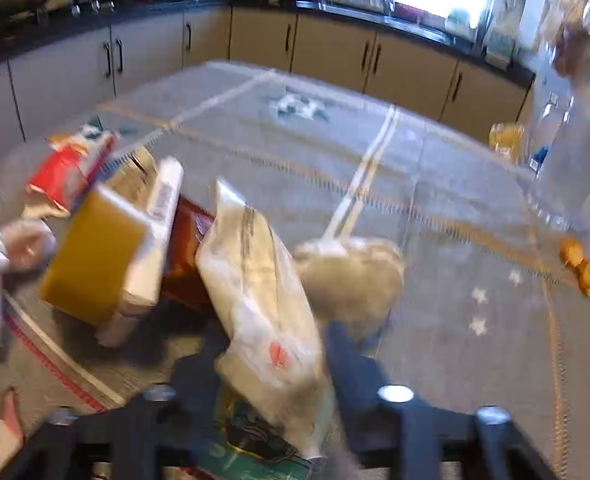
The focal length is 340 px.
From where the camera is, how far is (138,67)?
103.2cm

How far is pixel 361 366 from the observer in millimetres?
86

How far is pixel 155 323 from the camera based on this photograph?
16.8cm

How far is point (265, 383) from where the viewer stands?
0.10 metres

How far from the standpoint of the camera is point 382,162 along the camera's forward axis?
34.3cm

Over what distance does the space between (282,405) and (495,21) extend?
6.408ft

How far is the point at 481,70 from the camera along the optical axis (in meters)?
1.11

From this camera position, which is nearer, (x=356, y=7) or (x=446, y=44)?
(x=446, y=44)

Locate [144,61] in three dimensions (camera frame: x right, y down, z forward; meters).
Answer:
(-0.561, -0.684, 1.045)

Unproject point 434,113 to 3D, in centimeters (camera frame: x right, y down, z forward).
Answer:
(62.0, -55.4, 131.0)

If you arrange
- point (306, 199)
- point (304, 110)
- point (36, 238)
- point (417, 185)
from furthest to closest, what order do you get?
point (304, 110), point (417, 185), point (306, 199), point (36, 238)

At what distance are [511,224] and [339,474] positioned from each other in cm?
30.4

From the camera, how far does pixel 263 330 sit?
3.89 inches

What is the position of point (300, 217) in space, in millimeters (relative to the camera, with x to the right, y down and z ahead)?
(4, -17, 254)

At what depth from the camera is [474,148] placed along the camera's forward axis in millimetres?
440

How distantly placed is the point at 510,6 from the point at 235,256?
6.312 feet

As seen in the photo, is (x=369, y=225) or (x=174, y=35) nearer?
(x=369, y=225)

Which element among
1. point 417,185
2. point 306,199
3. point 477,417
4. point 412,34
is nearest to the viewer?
point 477,417

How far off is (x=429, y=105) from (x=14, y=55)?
1.53m

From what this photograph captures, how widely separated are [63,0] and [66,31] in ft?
2.07

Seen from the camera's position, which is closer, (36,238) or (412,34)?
(36,238)

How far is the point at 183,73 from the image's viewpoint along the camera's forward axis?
1.555 ft

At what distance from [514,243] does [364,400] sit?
0.29m
